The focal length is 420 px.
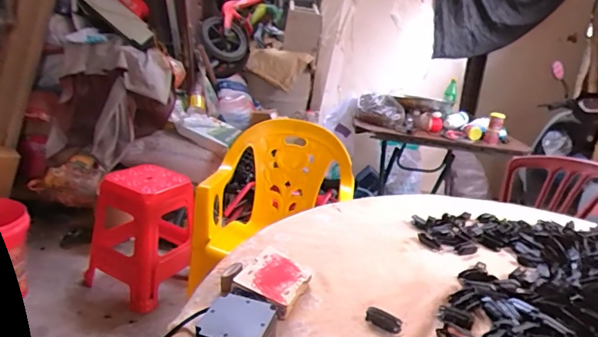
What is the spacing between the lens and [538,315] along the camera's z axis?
58.8 centimetres

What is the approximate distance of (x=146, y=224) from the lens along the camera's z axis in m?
1.646

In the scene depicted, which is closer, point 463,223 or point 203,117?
point 463,223

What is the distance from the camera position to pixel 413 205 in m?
0.962

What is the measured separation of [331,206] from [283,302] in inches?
15.89

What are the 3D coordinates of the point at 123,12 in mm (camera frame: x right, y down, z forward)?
(-1083, -964, 2566)

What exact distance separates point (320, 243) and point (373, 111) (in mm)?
1539

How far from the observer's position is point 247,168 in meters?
2.373

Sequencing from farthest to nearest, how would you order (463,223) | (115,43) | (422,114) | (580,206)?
(115,43) → (422,114) → (580,206) → (463,223)

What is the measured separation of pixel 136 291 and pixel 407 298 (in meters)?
1.355

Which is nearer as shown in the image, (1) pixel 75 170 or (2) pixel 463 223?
(2) pixel 463 223

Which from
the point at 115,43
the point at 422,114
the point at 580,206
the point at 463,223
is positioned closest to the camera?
the point at 463,223

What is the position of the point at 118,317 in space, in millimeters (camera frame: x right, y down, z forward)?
(-725, 597, 1672)

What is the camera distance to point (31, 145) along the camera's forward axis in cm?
235.0

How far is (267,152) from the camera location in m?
1.805

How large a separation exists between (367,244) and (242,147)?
3.507ft

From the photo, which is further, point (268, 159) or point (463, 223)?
point (268, 159)

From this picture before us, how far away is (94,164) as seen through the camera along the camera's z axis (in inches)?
91.98

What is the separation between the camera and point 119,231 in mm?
1822

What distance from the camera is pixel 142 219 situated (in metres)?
1.660

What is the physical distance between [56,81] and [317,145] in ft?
5.226

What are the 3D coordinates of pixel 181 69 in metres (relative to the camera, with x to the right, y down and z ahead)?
(-0.723, -0.608, 2.556)

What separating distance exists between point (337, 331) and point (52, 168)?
88.12 inches
